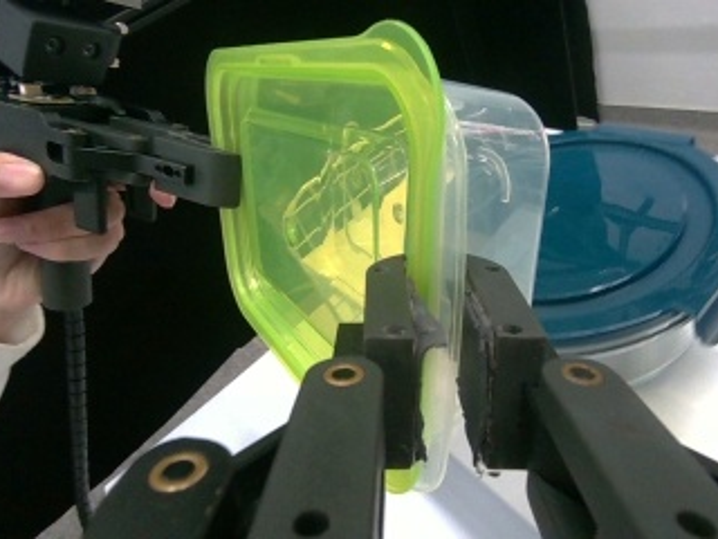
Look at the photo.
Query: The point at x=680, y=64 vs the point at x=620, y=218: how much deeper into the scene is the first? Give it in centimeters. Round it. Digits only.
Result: 114
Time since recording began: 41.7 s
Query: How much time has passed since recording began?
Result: 41.7 s
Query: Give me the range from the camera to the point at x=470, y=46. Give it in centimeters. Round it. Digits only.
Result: 137
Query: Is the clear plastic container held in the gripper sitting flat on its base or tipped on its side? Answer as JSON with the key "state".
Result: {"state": "tipped on its side"}
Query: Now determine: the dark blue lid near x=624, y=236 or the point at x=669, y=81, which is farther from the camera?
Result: point at x=669, y=81
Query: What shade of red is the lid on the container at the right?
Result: It's blue, not red.
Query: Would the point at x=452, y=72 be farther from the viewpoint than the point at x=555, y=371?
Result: yes
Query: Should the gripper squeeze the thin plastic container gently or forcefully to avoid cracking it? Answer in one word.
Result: Gently
